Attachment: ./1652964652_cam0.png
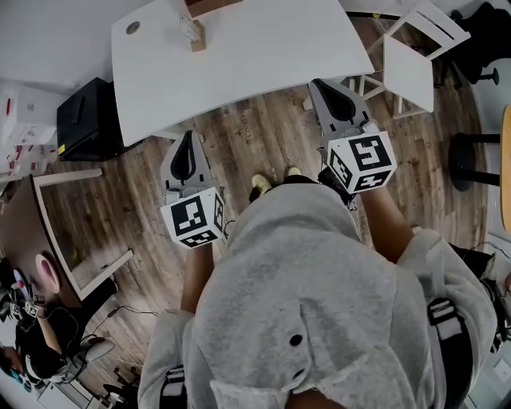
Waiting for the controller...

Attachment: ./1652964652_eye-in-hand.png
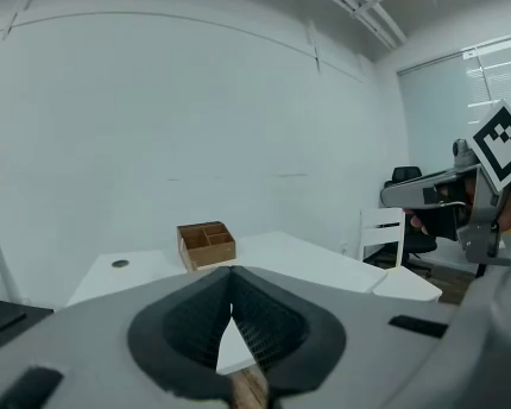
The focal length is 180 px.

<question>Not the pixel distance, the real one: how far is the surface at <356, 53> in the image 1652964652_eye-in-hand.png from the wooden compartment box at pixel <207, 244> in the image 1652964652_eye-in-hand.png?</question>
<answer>2.77m</answer>
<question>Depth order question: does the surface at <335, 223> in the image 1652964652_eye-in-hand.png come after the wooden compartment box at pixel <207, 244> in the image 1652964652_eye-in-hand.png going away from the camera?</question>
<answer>Yes</answer>
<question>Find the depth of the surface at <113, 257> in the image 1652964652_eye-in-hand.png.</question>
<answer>0.60m</answer>
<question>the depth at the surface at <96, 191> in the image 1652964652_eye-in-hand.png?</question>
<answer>0.70m</answer>
